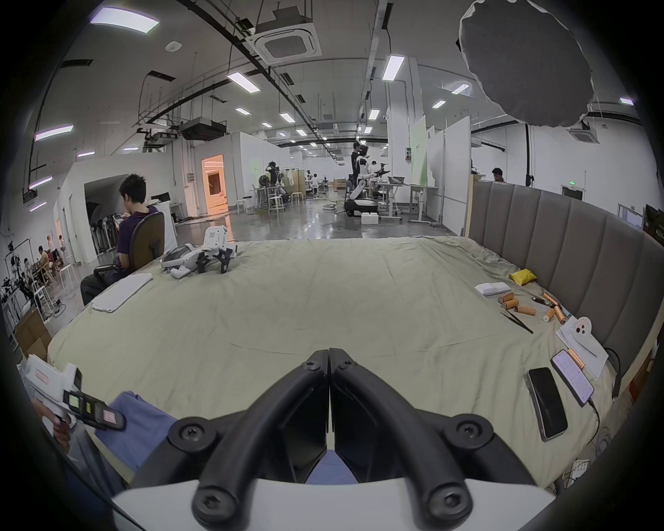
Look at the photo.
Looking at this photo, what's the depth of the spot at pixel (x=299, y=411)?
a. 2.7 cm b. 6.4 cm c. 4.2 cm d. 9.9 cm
b.
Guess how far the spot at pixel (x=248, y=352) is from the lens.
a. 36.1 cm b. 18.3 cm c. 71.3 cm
a.
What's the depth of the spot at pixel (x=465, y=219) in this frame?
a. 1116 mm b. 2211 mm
b.
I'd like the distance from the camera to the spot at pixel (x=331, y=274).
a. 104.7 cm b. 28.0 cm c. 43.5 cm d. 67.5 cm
d.
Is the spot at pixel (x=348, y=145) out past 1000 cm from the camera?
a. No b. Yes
a.
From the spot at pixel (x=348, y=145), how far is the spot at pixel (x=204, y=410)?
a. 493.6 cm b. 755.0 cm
b.
